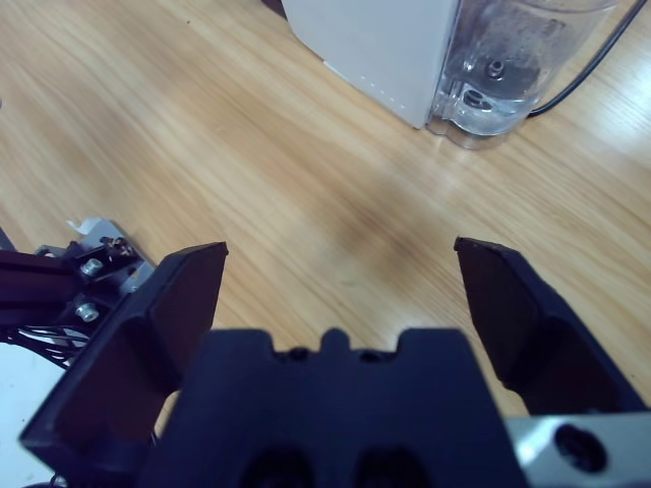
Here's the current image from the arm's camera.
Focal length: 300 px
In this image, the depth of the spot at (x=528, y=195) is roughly 10.3 inches.
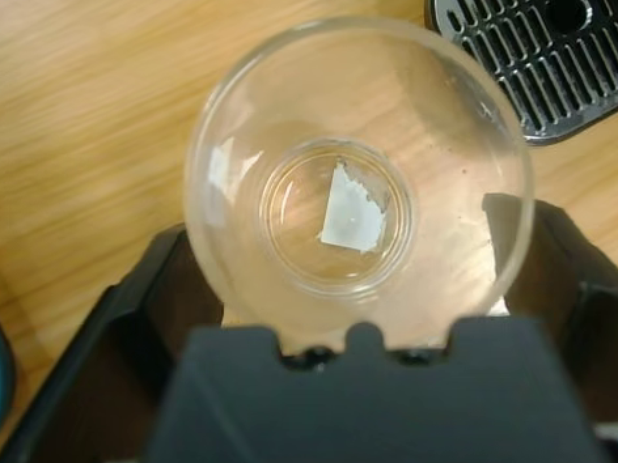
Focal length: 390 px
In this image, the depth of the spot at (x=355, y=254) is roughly 6.2 inches.
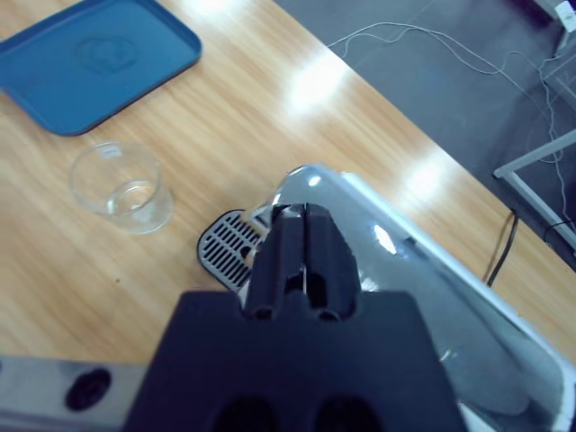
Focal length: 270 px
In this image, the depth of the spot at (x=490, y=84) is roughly 71.8 inches.
